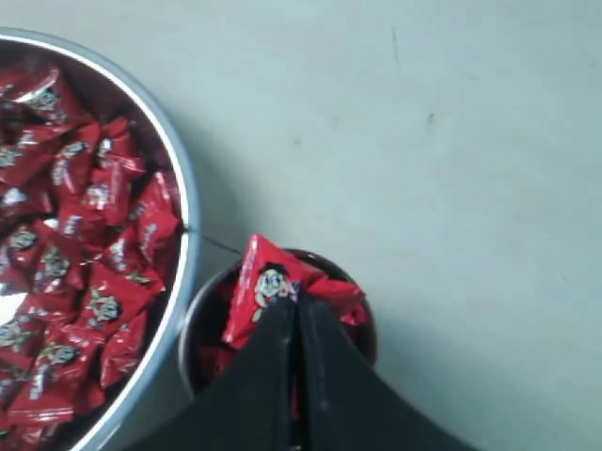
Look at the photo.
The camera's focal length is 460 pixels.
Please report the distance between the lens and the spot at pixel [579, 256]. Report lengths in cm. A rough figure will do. About 26 centimeters from the camera.
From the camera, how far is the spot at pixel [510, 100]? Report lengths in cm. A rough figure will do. That's 29 centimeters.
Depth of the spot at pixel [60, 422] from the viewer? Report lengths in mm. I'd say 189 millimeters.
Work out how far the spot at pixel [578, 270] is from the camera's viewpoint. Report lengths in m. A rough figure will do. I'd say 0.26 meters.
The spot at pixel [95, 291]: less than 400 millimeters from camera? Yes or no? Yes
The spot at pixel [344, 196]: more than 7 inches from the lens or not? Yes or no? Yes
